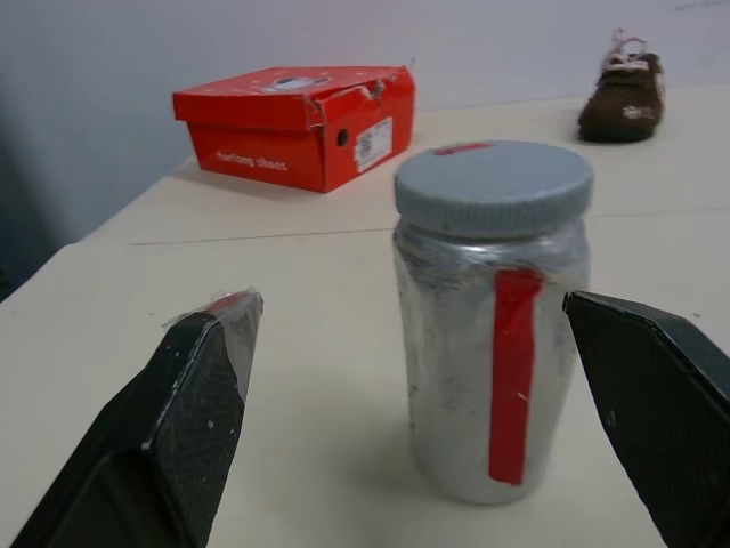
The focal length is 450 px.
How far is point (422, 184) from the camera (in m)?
0.111
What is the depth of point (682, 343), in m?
0.066
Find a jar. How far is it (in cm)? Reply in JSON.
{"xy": [491, 242], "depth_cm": 10.3}
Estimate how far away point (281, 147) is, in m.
0.431
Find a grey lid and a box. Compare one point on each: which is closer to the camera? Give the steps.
Grey lid: at (491, 188), depth ~ 10.4 cm
Box: at (308, 128), depth ~ 39.1 cm
Comparison: 10.4 < 39.1
Closer: grey lid
